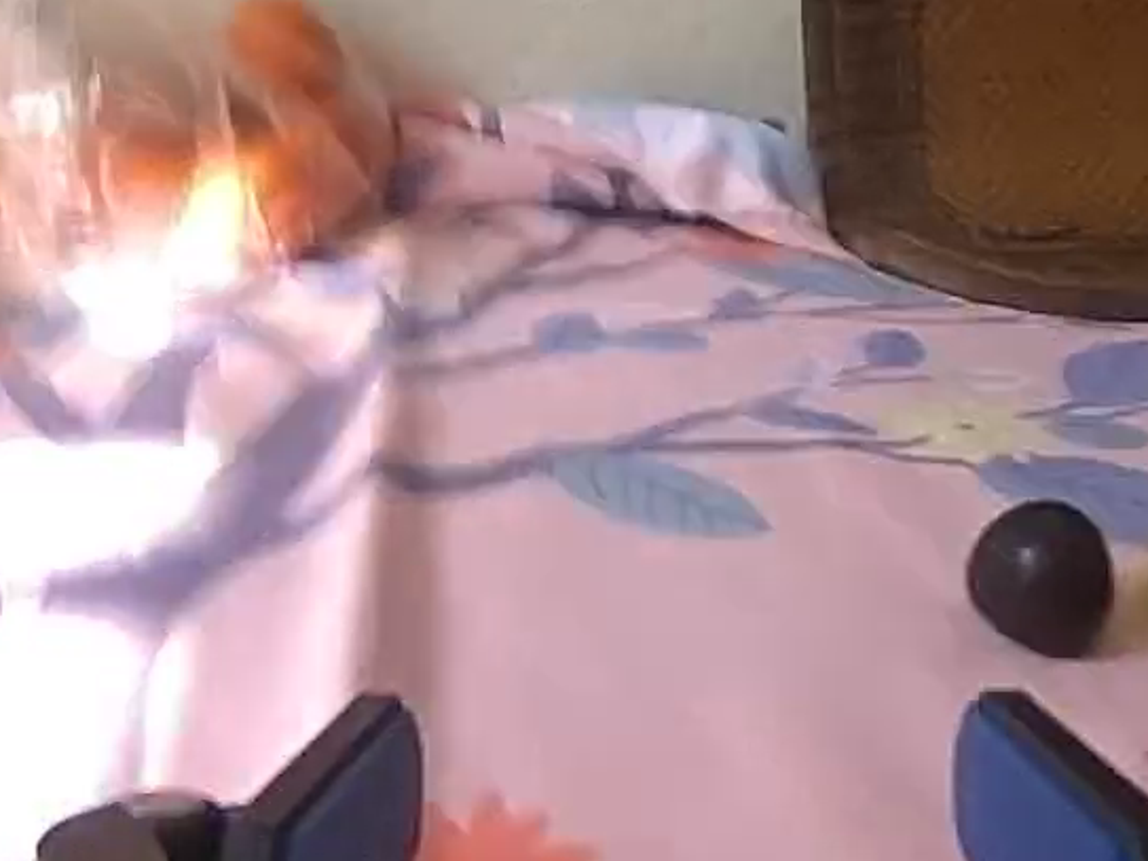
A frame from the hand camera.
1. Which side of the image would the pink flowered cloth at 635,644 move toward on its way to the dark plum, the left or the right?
right
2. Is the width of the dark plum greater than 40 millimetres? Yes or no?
no
